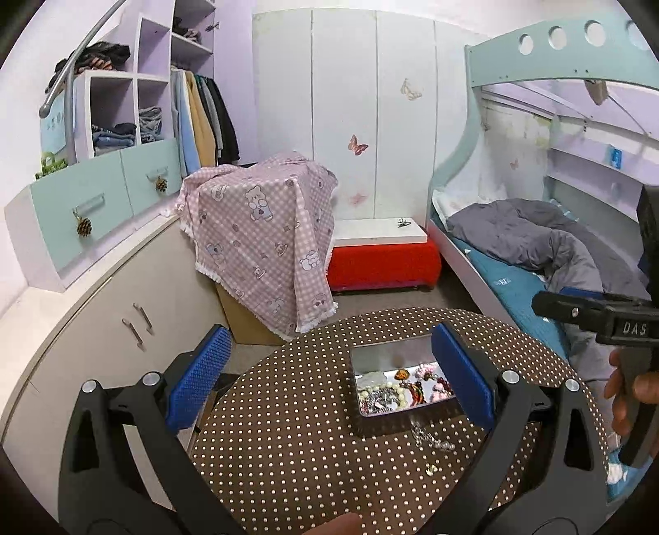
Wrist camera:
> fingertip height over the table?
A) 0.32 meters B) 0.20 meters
B
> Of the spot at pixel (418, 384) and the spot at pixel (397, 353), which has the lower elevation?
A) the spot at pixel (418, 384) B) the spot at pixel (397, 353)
A
